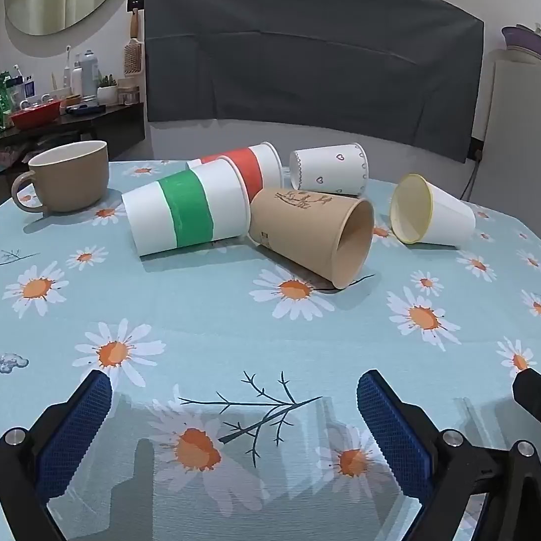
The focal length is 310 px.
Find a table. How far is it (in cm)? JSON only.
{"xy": [209, 322], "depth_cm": 19.6}
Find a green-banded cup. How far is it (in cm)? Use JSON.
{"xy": [186, 210], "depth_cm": 22.3}
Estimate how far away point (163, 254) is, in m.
0.255
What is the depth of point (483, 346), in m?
0.179
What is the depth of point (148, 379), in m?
0.158
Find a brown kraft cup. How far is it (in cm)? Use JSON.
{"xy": [315, 232], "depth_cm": 20.1}
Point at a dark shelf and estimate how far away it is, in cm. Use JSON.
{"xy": [44, 132], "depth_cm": 68.5}
